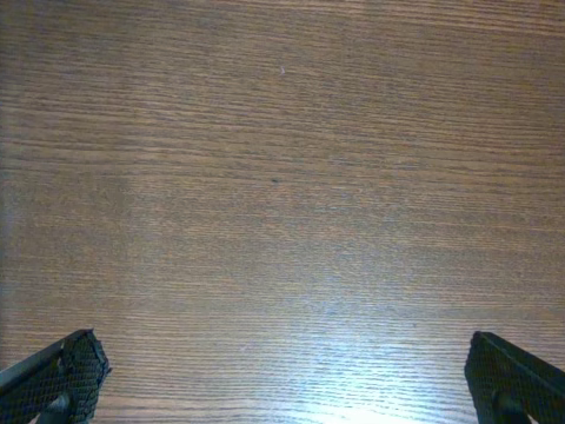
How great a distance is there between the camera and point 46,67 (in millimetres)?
219

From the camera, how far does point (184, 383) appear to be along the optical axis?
0.24 metres

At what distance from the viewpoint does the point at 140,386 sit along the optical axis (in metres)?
0.24

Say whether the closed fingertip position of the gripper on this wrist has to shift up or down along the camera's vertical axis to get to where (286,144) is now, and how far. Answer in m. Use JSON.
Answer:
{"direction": "up", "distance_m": 0.076}

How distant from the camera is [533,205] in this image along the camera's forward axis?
256mm

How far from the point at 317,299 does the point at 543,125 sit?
7.46 inches

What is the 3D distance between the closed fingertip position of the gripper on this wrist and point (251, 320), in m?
0.15

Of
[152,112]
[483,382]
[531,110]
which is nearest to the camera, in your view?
[483,382]

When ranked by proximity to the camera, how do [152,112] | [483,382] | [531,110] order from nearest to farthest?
[483,382] < [152,112] < [531,110]

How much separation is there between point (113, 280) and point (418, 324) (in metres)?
0.20

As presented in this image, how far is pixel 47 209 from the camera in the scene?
0.740ft

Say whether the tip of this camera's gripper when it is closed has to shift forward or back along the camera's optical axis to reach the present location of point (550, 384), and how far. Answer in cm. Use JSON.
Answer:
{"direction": "back", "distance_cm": 2.8}

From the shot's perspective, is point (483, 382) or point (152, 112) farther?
point (152, 112)

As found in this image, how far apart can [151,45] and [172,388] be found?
21.1 cm

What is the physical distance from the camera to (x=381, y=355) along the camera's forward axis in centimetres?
25.5

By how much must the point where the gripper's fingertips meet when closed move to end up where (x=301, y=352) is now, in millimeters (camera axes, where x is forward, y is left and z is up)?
(154, -13, -57)

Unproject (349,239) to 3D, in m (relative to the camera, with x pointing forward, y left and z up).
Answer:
(0.246, -0.043, -0.018)

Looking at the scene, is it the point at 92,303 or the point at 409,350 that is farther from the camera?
the point at 409,350

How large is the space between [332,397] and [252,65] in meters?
0.22

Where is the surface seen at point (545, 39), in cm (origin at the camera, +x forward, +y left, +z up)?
(24.7, -17.2, 11.3)

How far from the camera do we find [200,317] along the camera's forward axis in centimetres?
24.0

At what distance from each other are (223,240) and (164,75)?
105mm

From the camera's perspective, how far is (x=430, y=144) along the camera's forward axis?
245 millimetres

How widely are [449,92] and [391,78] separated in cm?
3.9

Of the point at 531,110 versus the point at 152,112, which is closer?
the point at 152,112

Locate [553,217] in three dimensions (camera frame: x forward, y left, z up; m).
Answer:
(0.259, -0.185, -0.004)

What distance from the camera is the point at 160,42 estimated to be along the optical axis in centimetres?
22.4
